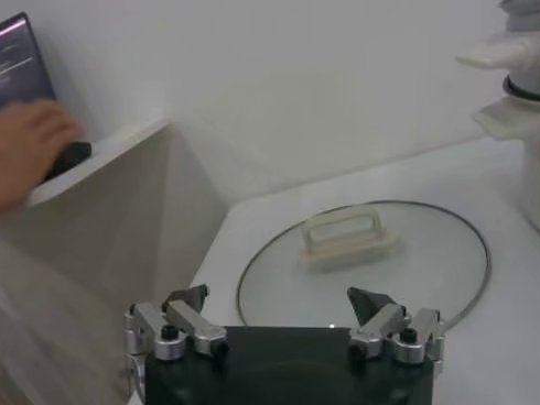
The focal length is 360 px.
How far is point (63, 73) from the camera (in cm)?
67.8
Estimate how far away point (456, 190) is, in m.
0.483
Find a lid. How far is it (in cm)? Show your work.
Position in the image: (401, 249)
Edge pixels: (249, 264), (489, 264)
Apparent size = 489 - 249 = 240 px
Actual size ≈ 27.6 cm
Depth = focal length · actual size / apparent size = 360 · 27.6 / 240 = 41.4 cm
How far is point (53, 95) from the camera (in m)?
0.664
